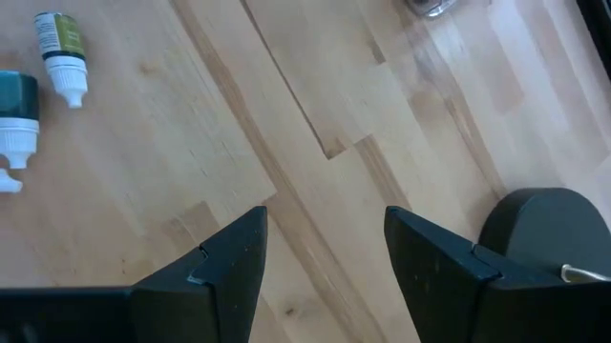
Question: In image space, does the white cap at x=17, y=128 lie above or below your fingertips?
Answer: above

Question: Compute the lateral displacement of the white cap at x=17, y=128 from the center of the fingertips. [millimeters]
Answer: 153 millimeters to the left

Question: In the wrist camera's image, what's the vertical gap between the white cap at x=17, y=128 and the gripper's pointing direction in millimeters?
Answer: 22 millimeters up

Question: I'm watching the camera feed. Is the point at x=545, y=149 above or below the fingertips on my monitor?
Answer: above

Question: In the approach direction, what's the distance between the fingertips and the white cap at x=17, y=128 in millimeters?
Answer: about 54 millimeters

